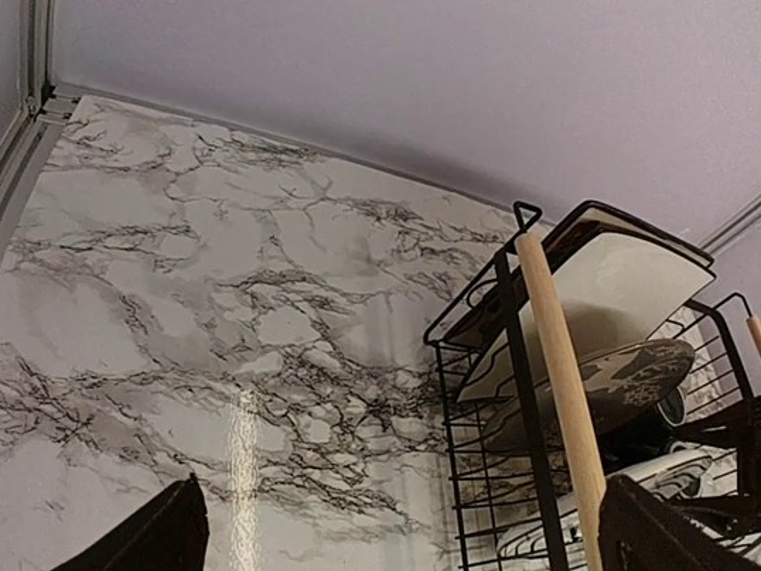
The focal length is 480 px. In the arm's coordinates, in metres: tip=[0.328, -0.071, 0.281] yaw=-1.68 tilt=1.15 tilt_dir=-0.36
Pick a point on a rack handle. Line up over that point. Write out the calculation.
Rack handle: at (572, 403)
Where the gripper would land: (217, 546)
Gap right in the image ≈ 0.155 m
Gap up in the image ≈ 0.075 m
Image right, in the arm's axes = (cos(yaw), sin(yaw)) = (cos(-1.68), sin(-1.68)) = (-0.109, -0.994)
Image up, in the arm's axes = (-sin(yaw), cos(yaw)) = (0.994, -0.109)
Move = gap right * image right + gap up * image up = 0.155 * (-0.109, -0.994) + 0.075 * (0.994, -0.109) = (0.058, -0.162) m
Goal = tip + move = (0.328, -0.071) + (0.058, -0.162) = (0.386, -0.233) m
Distance to move = sqrt(0.058^2 + (-0.162)^2) = 0.172 m
Lined up before the move (within 0.02 m)? 0.172 >= 0.02, so no
